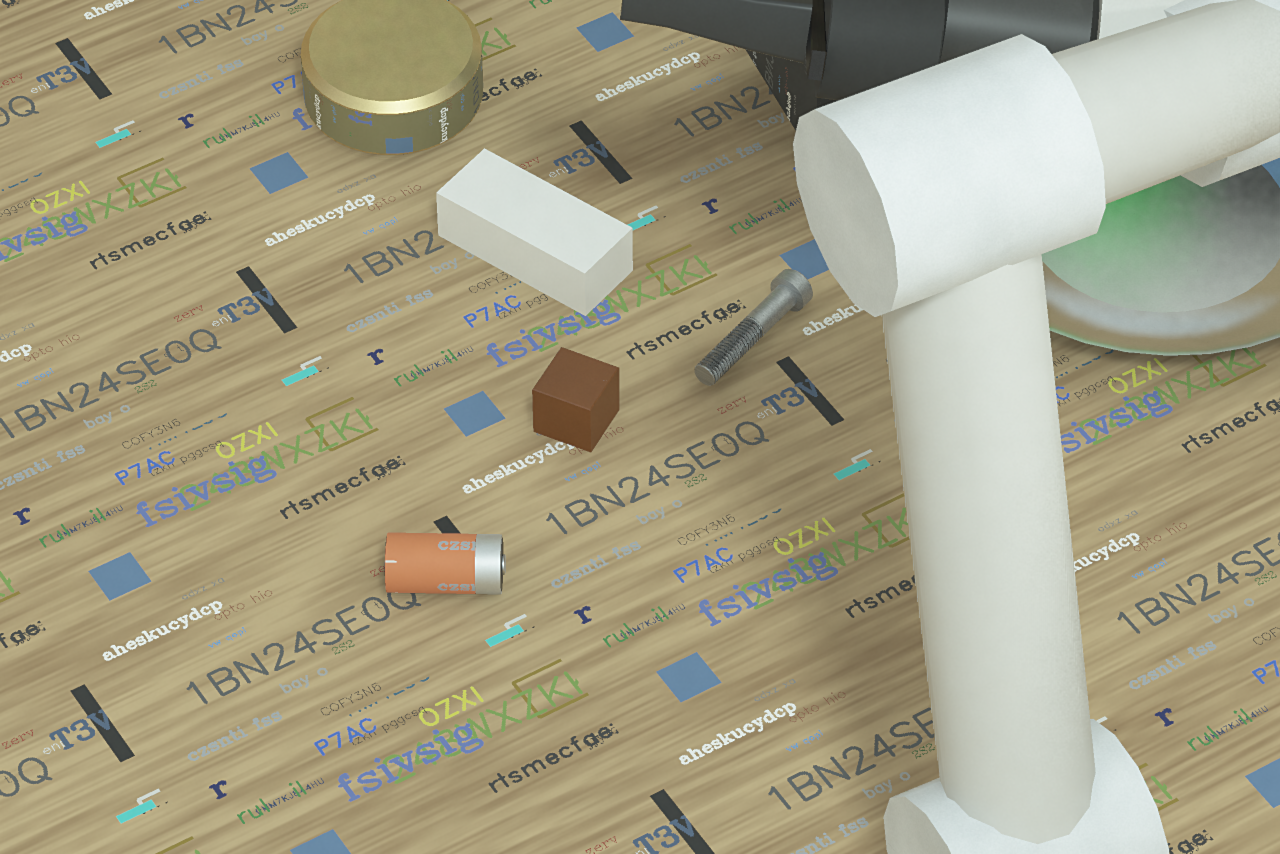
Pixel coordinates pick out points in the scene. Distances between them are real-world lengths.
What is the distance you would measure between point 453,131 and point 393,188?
1.62 inches

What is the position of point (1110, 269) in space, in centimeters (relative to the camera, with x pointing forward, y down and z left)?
(229.9, -7.2, -21.5)

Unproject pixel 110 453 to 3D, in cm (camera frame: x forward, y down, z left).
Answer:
(223.2, 1.2, 23.5)

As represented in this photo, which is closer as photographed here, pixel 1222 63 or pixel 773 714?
pixel 1222 63

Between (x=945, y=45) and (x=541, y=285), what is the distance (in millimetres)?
401

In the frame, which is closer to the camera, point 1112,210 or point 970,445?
point 970,445

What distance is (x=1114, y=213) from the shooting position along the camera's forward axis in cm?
232.3

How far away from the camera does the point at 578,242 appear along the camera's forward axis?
2.28 metres

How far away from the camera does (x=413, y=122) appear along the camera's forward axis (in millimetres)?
2337

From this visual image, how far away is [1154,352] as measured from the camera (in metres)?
2.24

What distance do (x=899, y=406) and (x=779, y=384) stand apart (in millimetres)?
502

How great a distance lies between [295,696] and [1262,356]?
470 mm

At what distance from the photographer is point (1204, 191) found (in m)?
2.33

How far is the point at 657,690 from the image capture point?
214.0 centimetres

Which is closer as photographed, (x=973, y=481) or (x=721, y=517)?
(x=973, y=481)

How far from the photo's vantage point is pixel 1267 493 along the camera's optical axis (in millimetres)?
2213

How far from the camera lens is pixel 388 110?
233.1 centimetres
